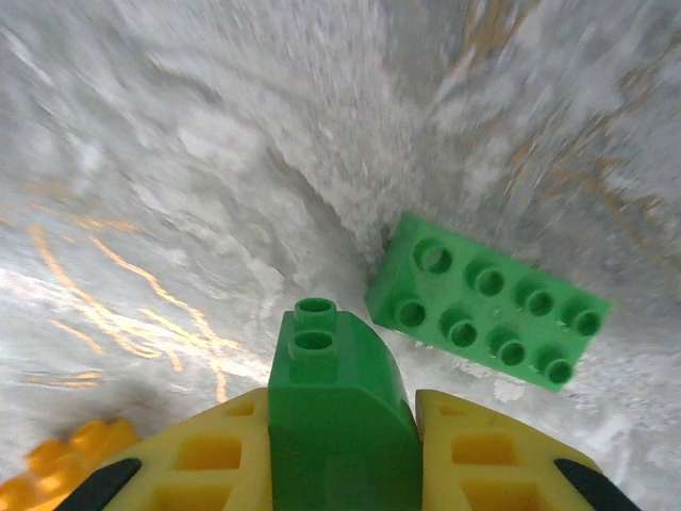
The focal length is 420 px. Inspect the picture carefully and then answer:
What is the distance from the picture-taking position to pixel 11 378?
5.19 inches

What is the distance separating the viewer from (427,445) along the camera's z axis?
0.234 ft

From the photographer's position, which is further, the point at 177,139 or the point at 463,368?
the point at 463,368

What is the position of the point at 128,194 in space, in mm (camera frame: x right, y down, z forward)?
(-63, -18, 121)

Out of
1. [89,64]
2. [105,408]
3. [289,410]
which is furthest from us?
[105,408]

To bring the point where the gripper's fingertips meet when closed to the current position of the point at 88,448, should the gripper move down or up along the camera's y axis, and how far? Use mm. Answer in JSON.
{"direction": "down", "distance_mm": 23}

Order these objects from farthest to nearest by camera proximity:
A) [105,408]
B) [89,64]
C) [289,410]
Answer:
[105,408]
[89,64]
[289,410]

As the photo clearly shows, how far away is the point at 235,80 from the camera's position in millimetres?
116

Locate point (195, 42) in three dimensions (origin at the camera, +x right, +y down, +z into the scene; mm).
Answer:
(-40, -58, 113)

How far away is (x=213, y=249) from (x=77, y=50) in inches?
2.54

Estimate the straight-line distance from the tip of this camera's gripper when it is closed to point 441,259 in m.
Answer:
0.05

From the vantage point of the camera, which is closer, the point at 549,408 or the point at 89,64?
the point at 89,64

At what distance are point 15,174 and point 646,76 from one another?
187 millimetres

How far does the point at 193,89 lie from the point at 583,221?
12.6 cm

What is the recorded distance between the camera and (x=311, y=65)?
4.57 inches

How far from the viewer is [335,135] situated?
0.12 meters

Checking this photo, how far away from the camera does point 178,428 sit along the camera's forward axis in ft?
0.24

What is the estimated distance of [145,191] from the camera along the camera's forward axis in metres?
0.12

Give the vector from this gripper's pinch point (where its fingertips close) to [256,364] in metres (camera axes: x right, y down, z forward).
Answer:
(-0.029, 0.000, 0.043)

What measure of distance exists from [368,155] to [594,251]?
0.08 metres

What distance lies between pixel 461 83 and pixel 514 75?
1.6 centimetres

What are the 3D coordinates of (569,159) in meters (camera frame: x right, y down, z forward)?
(0.070, -0.030, 0.128)

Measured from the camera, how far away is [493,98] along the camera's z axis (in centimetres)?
12.2

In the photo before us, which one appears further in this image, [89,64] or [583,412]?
[583,412]

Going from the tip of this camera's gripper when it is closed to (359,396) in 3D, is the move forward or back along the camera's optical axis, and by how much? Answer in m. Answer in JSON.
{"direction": "back", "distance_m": 0.020}

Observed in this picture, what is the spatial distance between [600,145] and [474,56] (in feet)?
0.16

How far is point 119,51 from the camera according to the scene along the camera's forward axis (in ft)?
0.37
